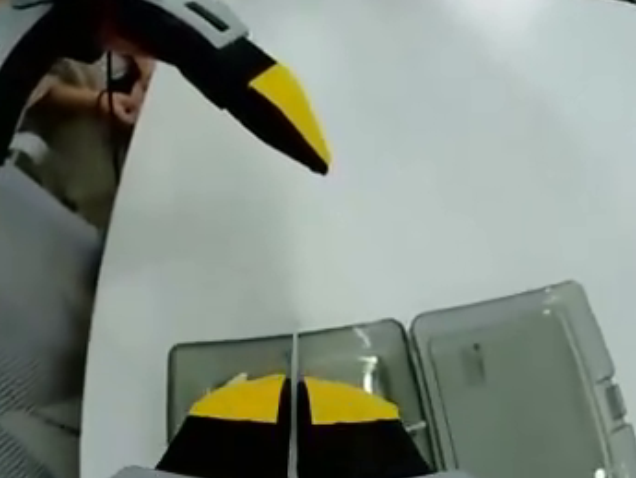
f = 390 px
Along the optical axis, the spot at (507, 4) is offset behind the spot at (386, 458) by 45.2 centimeters.
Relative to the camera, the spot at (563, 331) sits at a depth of 18.9 centimeters.
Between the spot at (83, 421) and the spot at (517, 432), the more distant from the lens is the spot at (83, 421).
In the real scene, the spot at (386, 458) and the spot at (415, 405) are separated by 10.8 centimeters, point to point.
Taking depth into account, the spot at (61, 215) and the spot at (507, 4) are 70.0 centimeters apart.
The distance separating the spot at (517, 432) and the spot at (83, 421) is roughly 24.5 centimeters.
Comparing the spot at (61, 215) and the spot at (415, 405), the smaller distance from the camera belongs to the spot at (415, 405).
